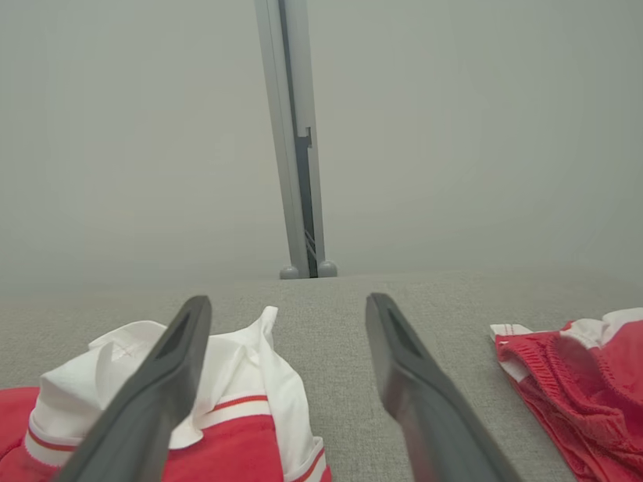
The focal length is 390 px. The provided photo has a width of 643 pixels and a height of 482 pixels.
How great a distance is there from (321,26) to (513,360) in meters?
0.55

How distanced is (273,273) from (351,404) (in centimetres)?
53.0

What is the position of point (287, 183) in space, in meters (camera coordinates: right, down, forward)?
(-0.065, -0.106, 0.721)

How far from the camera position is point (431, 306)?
40.3 centimetres

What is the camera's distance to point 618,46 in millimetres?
635

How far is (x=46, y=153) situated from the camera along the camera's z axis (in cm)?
67.7

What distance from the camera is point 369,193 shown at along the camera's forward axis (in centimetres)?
73.1

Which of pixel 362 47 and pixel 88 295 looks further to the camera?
pixel 362 47

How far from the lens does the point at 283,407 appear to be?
19.9 centimetres

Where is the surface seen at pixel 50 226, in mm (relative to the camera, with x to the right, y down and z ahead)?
(-549, -30, 734)

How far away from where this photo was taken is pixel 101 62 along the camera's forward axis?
0.62 metres

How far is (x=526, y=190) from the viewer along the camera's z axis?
72.7cm

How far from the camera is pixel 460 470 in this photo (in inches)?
2.40

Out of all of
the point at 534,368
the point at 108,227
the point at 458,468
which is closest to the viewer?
the point at 458,468

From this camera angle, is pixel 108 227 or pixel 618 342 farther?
pixel 108 227

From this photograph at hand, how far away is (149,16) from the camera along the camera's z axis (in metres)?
0.60

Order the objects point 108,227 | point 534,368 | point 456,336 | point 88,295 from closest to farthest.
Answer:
point 534,368, point 456,336, point 88,295, point 108,227

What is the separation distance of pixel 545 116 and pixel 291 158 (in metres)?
0.42

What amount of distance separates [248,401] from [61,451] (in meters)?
0.10

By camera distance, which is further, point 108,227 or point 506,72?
point 108,227

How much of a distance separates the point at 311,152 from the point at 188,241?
29.8 centimetres

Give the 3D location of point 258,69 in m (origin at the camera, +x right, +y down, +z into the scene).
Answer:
(-0.104, -0.277, 0.641)

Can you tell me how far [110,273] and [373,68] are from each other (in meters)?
0.64
